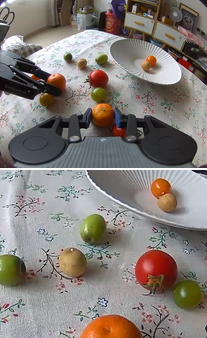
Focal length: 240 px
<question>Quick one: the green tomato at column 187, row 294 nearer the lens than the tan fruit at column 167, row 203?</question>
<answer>yes</answer>
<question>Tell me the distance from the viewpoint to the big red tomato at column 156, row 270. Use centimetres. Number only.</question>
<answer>19.5</answer>
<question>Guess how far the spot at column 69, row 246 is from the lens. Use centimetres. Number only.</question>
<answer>24.4</answer>
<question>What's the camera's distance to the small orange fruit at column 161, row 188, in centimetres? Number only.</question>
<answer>32.1</answer>
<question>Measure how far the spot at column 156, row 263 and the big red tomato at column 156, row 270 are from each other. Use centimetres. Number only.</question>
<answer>0.6</answer>
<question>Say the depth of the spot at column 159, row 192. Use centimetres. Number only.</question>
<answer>32.2</answer>
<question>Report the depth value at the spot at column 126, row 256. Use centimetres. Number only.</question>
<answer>24.4</answer>
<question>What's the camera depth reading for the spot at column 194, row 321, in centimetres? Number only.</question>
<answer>19.5</answer>
